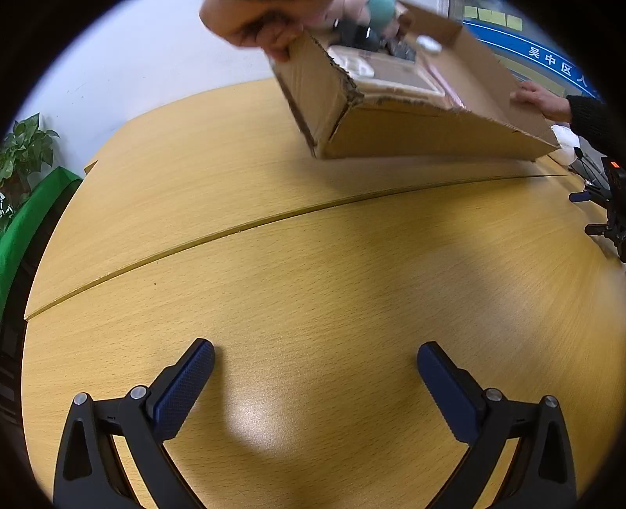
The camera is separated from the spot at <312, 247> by 0.166 m.
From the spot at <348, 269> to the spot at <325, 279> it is 0.017 m.
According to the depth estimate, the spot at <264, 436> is 0.098 m from the camera.
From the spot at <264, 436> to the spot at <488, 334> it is 0.150 m.
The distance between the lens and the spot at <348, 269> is 0.156 m.
